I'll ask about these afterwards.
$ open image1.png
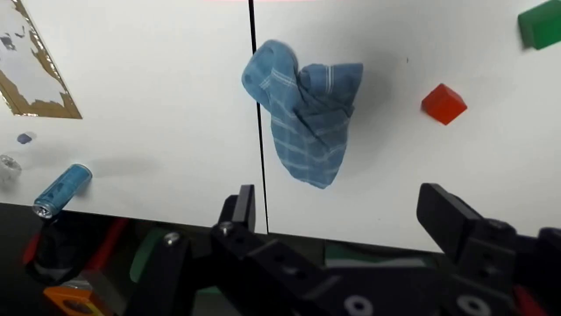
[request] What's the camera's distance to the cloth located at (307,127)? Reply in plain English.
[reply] The cloth located at (307,127) appears at a camera distance of 60.7 centimeters.
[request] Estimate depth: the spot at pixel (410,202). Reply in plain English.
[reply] In this image, the depth of the spot at pixel (410,202) is roughly 79.2 centimeters.
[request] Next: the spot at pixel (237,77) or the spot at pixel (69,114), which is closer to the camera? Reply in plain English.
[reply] Comparing the spot at pixel (237,77) with the spot at pixel (69,114), the nearer to the camera is the spot at pixel (237,77).
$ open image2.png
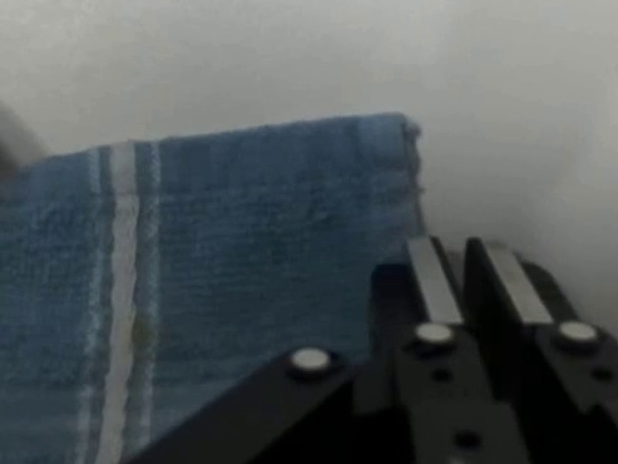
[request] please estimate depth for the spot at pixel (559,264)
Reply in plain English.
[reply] The spot at pixel (559,264) appears at a camera distance of 17.8 centimeters.
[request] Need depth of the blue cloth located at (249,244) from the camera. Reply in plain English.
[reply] The blue cloth located at (249,244) is at a depth of 17.6 centimeters.
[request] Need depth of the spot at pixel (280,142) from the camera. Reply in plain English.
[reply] Along the camera's viewing axis, the spot at pixel (280,142) is 17.6 centimeters out.
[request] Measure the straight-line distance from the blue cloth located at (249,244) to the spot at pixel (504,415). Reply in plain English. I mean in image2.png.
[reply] The blue cloth located at (249,244) and the spot at pixel (504,415) are 8.4 centimeters apart.
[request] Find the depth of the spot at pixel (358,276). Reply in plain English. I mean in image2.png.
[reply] The spot at pixel (358,276) lies at roughly 17.4 centimeters from the camera.
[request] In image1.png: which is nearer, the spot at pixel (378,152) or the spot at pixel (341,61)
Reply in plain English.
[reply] Of the spot at pixel (378,152) and the spot at pixel (341,61), the lower depth value goes to the spot at pixel (341,61).
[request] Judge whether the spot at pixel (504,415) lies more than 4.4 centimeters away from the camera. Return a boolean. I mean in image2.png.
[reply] True
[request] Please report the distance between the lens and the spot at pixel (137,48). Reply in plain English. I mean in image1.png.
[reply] The depth at the spot at pixel (137,48) is 63.7 centimeters.
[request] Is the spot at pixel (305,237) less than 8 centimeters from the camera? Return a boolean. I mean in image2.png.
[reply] False
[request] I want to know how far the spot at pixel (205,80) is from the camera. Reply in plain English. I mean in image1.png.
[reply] Relative to the camera, the spot at pixel (205,80) sits at a depth of 65.7 centimeters.
